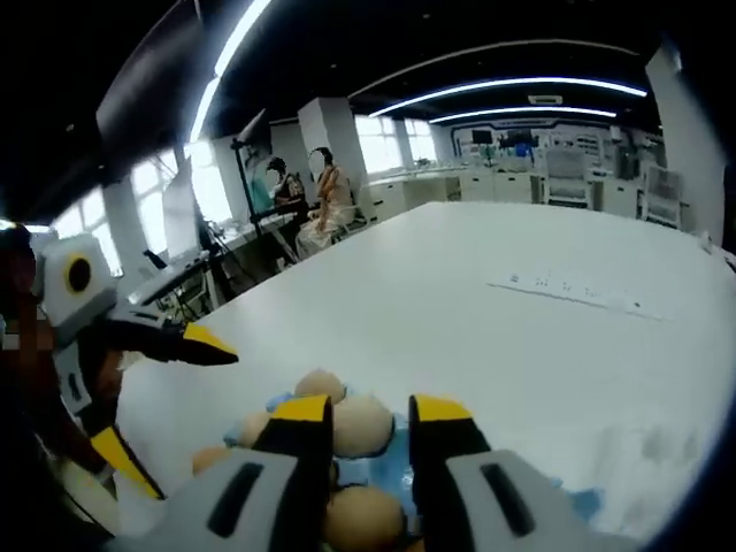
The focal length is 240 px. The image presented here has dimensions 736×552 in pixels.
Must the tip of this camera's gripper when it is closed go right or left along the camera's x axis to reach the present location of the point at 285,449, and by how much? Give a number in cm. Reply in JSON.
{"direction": "left", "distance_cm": 3.8}

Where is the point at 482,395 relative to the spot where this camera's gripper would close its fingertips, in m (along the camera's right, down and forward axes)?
(0.082, 0.038, 0.045)

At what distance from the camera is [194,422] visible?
19.1cm

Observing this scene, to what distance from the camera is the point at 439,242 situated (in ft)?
1.681

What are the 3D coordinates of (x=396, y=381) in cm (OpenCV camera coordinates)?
(2.4, 9.1, 21.4)

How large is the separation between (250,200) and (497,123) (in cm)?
634.6

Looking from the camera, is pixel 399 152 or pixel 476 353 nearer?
pixel 476 353

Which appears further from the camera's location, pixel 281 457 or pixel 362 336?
pixel 362 336

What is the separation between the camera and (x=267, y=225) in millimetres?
1812

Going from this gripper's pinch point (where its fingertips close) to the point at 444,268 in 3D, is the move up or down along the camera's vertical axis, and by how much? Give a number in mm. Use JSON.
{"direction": "up", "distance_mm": 82}

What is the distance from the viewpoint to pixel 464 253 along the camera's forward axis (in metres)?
0.431

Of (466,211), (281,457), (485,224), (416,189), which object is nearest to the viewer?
(281,457)

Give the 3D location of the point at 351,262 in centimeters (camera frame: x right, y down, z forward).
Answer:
(-4.3, -4.7, 52.4)

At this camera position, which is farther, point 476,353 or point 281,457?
point 476,353

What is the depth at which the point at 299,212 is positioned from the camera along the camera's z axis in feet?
7.332

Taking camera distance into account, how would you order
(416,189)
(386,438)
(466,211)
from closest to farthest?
(386,438) < (466,211) < (416,189)

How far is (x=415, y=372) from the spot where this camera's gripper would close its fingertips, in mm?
100

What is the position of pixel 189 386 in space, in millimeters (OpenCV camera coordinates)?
(-260, 146, 249)

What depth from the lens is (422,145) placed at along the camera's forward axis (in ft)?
18.278

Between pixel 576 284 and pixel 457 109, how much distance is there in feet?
22.169

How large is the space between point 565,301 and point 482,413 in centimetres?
19.4

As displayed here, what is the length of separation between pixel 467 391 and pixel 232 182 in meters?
4.812

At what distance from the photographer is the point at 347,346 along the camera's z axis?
0.275 meters

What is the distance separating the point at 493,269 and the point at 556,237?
0.738 ft

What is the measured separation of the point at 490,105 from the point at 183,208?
22.043 ft

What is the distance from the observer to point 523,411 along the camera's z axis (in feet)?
0.473

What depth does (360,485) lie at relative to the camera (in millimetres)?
97
